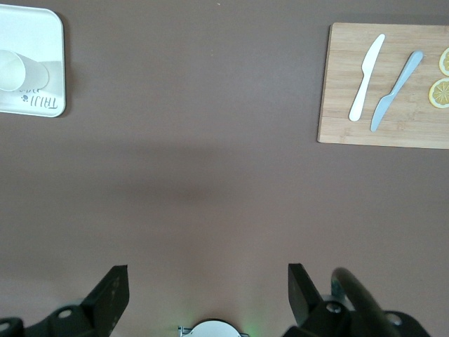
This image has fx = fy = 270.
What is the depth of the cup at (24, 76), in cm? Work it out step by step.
Physical span ≈ 6.4 cm
Edges: (24, 56), (24, 89)
Apparent span = 89 − 56 = 33 px
Depth = focal length × physical span / apparent span = 270 × 6.4 / 33 = 52.4 cm
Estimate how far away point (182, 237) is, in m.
0.661
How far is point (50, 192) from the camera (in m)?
0.651
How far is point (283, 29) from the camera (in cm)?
55.2
